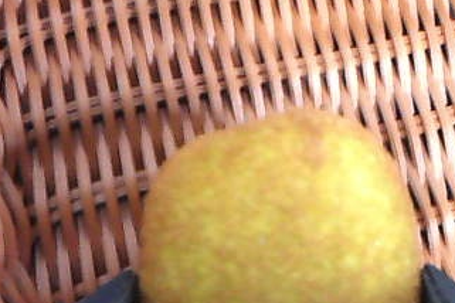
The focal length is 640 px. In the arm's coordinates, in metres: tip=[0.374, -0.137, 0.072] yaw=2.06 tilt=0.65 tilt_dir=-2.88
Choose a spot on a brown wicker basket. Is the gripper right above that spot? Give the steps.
Brown wicker basket: pixel (46, 7)
Spot straight below the gripper: (286, 287)
Error right in the image ≈ -0.056 m
Error up in the image ≈ 0.068 m
Image right, in the arm's axes = (cos(yaw), sin(yaw)) = (cos(2.06), sin(2.06)) = (-0.470, 0.883)
Image up, in the arm's axes = (-sin(yaw), cos(yaw)) = (-0.883, -0.470)
Move = error right × image right + error up × image up = -0.056 × (-0.470, 0.883) + 0.068 × (-0.883, -0.470) = (-0.034, -0.081) m
New position = tip + move = (0.374, -0.137) + (-0.034, -0.081) = (0.340, -0.218) m
Distance to move = √((-0.034)² + (-0.081)²) = 0.088 m
Lined up (within 0.02 m)? 0.088 ≥ 0.02, so no
